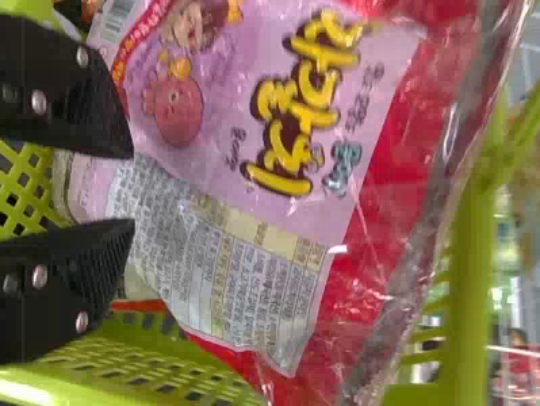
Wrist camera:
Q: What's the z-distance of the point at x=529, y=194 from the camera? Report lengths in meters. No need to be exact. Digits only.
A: 0.42
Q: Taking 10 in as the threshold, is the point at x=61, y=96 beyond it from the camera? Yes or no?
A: No.
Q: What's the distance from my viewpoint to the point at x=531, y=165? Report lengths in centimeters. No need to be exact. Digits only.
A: 42
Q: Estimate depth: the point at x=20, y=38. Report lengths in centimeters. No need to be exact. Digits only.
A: 13
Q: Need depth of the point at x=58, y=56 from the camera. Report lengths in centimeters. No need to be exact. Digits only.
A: 14
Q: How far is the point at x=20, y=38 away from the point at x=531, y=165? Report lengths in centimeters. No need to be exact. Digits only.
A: 40
